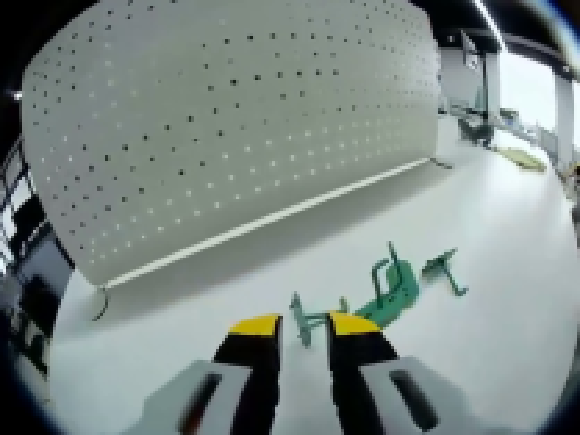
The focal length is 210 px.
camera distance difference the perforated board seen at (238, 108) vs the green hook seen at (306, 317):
4.4 cm.
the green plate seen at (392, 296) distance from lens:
14.2 cm.
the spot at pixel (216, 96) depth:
17.2 cm.
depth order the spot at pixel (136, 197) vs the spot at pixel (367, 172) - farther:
The spot at pixel (367, 172).
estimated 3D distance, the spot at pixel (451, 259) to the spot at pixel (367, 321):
14.8 cm.
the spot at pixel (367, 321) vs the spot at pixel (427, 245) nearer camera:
The spot at pixel (367, 321).
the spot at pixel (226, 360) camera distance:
6.2 cm.
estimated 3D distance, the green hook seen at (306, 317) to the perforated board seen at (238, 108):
20.8 cm.
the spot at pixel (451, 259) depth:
15.9 cm.
